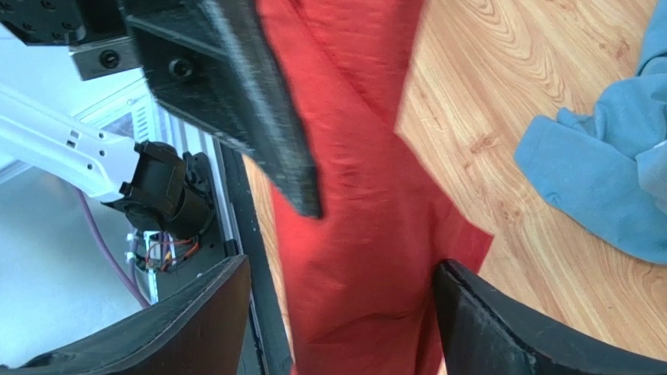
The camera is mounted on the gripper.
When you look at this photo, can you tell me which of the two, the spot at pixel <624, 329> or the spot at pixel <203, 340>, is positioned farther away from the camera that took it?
The spot at pixel <624, 329>.
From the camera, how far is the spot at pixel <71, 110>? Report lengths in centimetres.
Around 83.7 centimeters.
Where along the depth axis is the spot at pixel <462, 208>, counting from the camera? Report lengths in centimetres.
Around 52.0 centimeters.
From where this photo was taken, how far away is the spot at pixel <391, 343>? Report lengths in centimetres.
Around 13.1 centimeters.
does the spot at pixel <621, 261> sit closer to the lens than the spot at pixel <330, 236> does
No.
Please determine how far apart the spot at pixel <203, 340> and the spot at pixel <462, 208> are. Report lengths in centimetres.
Around 45.1 centimeters.
